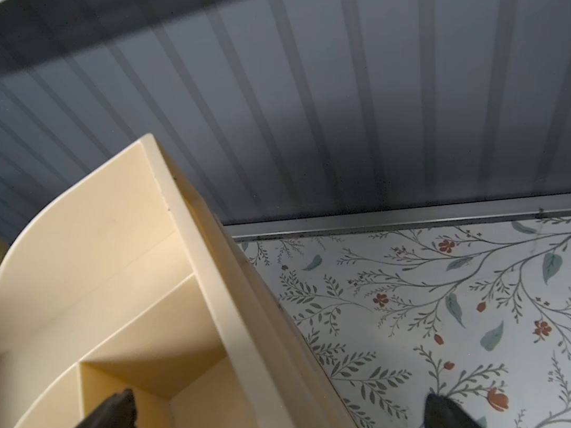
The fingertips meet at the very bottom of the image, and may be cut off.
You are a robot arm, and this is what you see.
Q1. How far is it, along the gripper's heading, from the fingertips to the beige organizer at (150, 314)? Use meters.
A1. The beige organizer at (150, 314): 0.048 meters.

Q2. aligned with the beige organizer at (150, 314) within 0.02 meters?
A2. no

